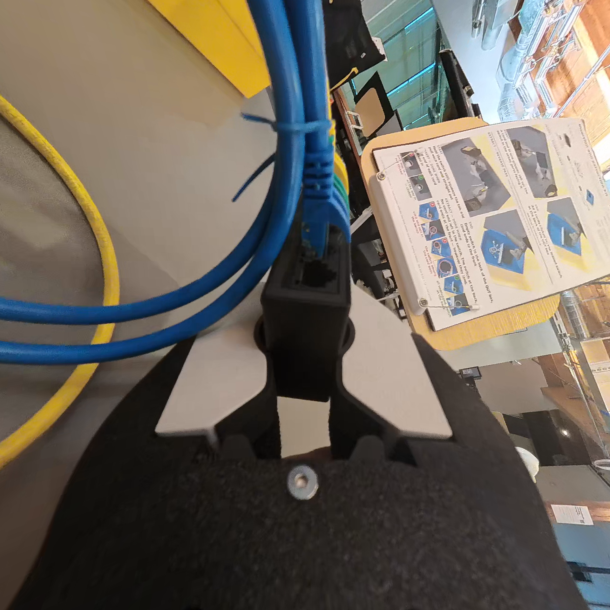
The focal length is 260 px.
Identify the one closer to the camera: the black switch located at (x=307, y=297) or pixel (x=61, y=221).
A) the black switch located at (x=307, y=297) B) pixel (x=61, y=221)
A
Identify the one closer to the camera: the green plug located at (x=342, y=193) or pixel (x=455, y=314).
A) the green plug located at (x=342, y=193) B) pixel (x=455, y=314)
A
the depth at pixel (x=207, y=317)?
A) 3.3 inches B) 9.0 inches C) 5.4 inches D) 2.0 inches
A
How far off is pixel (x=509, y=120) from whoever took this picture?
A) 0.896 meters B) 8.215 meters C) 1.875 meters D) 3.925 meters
D
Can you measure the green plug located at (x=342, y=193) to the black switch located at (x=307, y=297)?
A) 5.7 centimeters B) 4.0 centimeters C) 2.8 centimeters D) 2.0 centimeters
B
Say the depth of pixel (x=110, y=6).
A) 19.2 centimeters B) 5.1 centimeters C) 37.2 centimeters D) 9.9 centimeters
A
